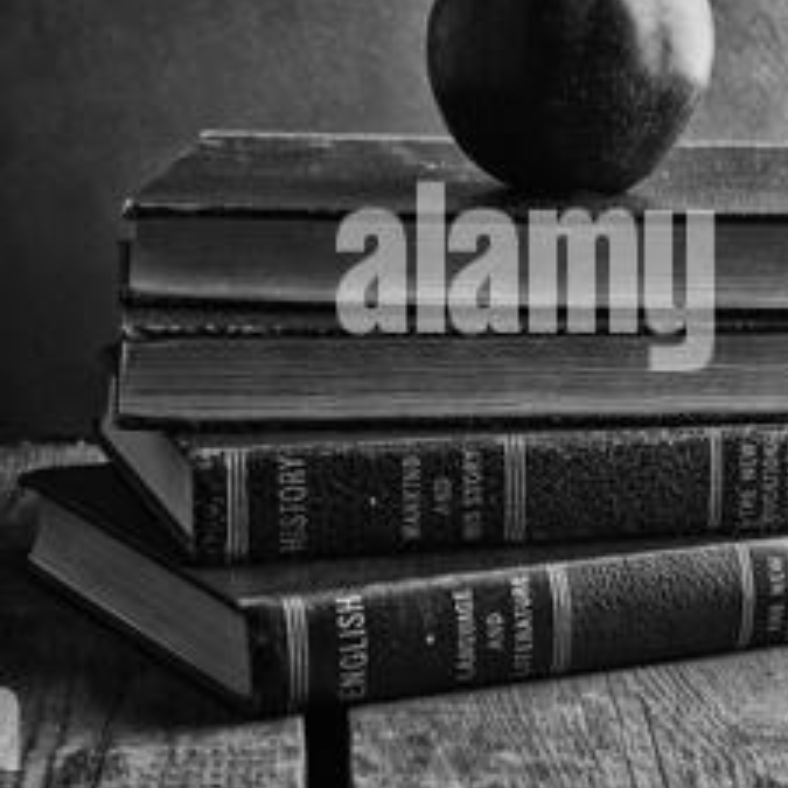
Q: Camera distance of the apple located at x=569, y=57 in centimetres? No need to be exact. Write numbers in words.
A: Eighty-four centimetres
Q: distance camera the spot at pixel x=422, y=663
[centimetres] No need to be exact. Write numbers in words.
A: Seventy-seven centimetres
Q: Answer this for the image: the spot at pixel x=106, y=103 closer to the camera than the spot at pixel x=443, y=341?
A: No
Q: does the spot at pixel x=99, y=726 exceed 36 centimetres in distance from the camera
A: Yes
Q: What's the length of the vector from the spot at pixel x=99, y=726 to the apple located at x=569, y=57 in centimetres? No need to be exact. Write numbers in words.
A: Twenty-two centimetres
